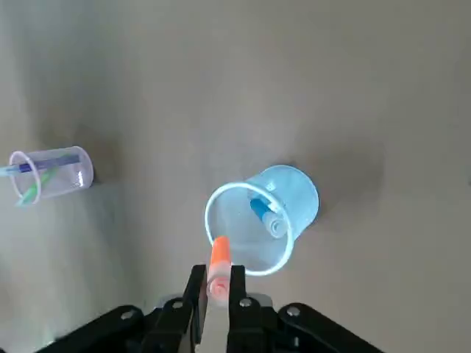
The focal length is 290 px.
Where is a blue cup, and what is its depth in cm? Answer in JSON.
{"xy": [263, 211], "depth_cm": 28.1}
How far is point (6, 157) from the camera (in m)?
0.685
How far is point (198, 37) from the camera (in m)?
0.343
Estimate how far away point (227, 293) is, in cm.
13.5
